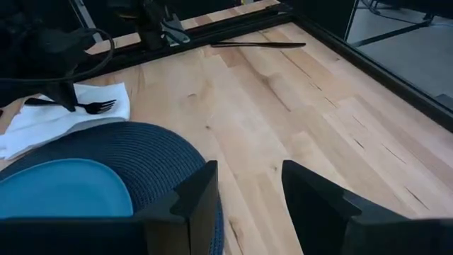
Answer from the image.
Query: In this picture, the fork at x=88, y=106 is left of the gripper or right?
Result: Left.
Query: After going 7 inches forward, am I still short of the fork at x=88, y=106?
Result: Yes.
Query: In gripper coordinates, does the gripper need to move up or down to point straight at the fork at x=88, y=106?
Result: Down.
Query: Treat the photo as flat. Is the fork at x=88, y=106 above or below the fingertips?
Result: Above.
